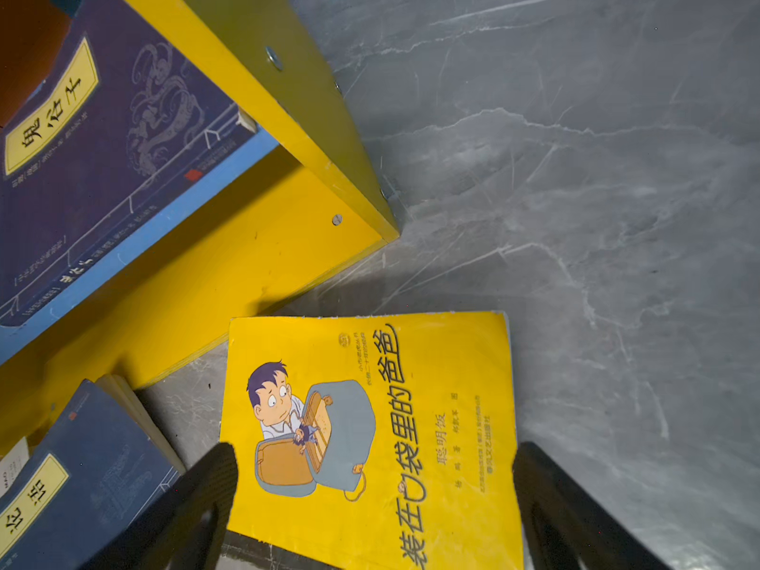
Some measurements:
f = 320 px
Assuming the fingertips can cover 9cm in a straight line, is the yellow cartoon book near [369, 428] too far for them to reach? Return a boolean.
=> True
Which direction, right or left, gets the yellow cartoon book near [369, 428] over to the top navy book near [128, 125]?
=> Left
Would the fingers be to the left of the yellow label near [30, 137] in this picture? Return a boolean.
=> False
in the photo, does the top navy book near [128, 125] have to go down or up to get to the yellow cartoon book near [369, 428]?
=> Down
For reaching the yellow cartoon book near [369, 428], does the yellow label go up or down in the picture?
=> Down
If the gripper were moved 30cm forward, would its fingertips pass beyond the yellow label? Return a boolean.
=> True
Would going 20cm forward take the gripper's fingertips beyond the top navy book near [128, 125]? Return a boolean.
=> True
